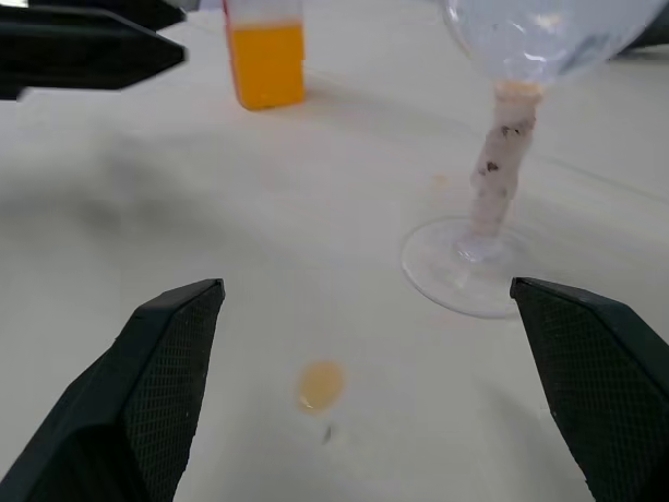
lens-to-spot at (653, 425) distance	6.1 centimetres.
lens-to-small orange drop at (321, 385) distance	15.9 centimetres.
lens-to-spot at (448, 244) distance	22.5 centimetres.
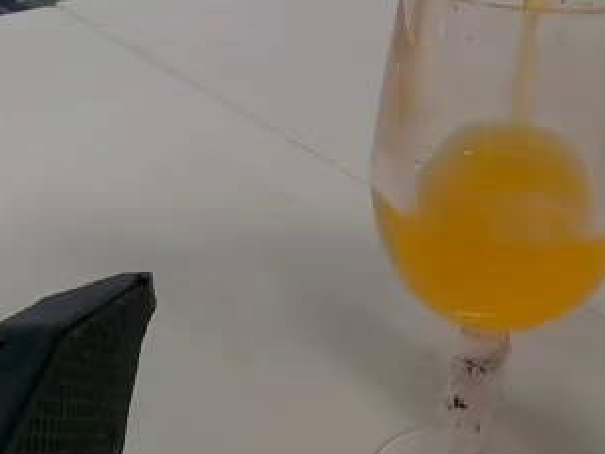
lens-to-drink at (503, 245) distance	17.8 centimetres.
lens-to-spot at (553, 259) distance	17.9 centimetres.
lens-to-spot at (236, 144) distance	51.3 centimetres.
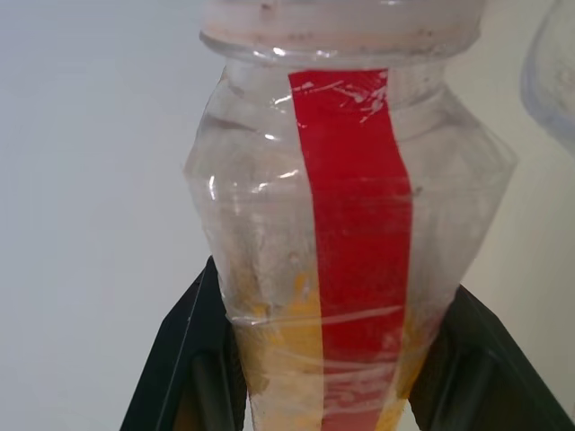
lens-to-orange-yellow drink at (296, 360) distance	6.3 centimetres.
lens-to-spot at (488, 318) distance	6.8 centimetres.
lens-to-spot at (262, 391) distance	6.9 centimetres.
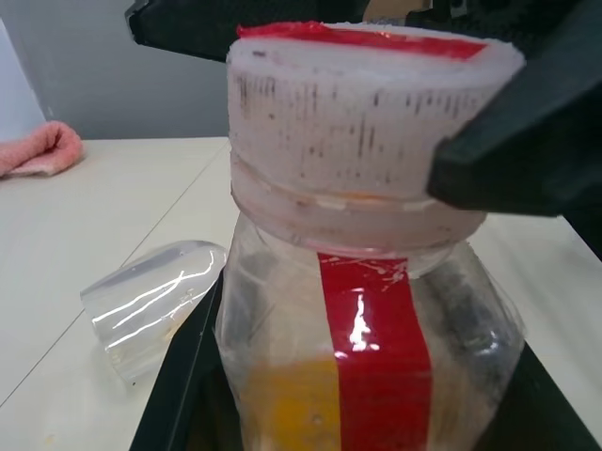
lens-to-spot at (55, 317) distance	28.3 centimetres.
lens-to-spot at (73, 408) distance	21.8 centimetres.
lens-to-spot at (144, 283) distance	21.9 centimetres.
